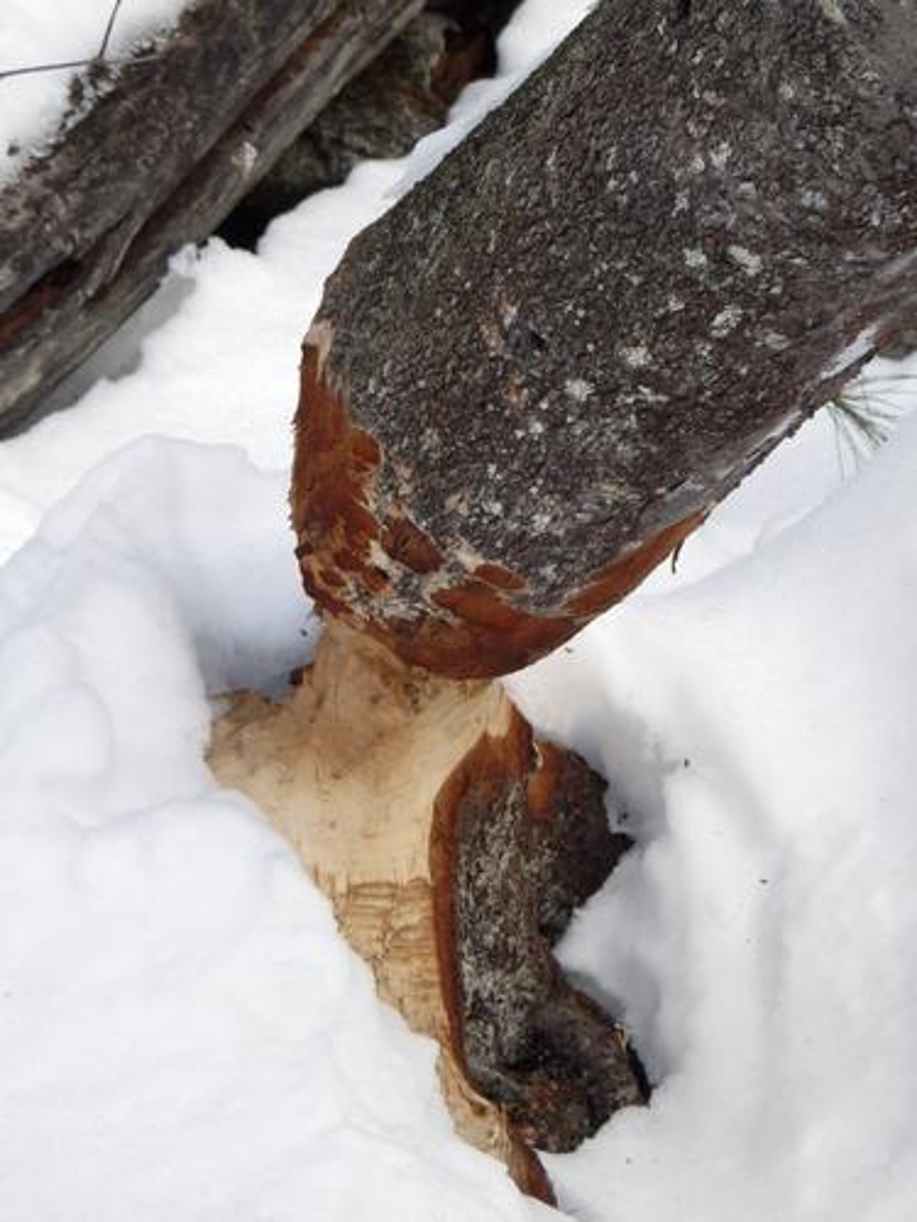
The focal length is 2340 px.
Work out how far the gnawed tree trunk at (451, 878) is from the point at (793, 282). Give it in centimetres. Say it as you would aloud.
Forty-five centimetres.
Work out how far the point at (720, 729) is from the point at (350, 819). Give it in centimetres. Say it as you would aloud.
Twenty-four centimetres.
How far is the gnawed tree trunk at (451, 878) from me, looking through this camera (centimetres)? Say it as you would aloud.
One hundred twenty-eight centimetres.
